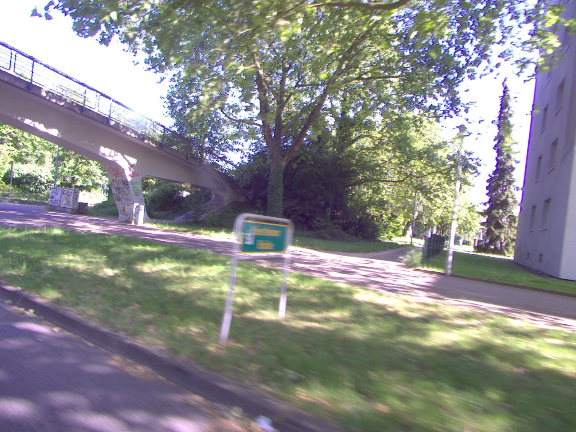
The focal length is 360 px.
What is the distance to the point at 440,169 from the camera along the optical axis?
26480 mm

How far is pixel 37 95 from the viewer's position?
45.9ft

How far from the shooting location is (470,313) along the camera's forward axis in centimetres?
620

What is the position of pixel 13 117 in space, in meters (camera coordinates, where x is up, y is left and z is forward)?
(3.76, 10.95, 14.40)

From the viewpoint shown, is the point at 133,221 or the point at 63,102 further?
the point at 133,221

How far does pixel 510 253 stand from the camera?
28.5 metres

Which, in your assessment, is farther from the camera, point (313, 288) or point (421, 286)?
point (421, 286)

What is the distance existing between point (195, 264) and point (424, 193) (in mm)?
21640

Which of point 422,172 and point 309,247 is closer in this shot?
point 309,247

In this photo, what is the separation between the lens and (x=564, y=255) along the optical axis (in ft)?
44.2

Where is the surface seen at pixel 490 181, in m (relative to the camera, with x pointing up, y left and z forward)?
(2.81, -17.42, 30.48)

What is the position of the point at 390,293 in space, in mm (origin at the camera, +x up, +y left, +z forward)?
(-1574, -2156, 7386)

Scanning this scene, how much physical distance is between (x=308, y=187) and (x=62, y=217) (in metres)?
14.8

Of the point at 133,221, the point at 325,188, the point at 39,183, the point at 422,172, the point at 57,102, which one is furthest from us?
the point at 39,183

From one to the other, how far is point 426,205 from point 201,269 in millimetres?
28118

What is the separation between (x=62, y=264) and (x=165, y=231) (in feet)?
31.8

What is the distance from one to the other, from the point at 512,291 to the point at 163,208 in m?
23.3

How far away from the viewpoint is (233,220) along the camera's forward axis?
70.7 ft

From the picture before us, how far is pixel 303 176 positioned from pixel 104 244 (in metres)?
17.5

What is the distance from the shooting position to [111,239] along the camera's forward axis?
10379mm

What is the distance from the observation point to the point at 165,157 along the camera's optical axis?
2154cm

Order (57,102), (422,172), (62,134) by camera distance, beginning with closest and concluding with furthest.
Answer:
1. (57,102)
2. (62,134)
3. (422,172)

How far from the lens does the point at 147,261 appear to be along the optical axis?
782 centimetres
